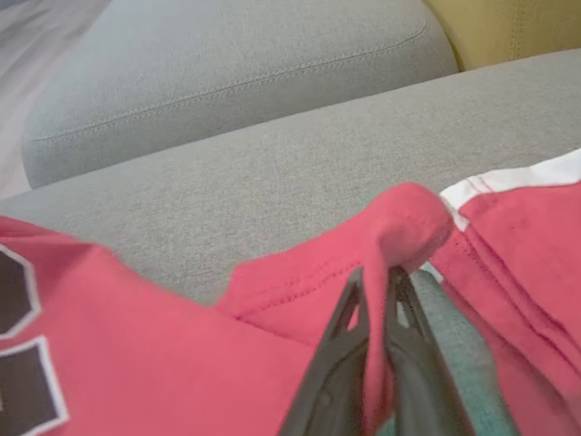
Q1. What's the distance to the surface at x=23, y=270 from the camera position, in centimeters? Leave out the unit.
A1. 19.5

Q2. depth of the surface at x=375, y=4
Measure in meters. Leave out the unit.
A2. 0.515

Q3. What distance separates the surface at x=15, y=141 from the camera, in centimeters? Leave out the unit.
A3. 147.5

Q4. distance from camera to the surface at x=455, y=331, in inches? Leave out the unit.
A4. 5.7

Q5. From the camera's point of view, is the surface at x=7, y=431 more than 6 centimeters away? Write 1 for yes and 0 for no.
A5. 1

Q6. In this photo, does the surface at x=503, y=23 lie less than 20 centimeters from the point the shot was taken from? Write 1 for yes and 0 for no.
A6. 0

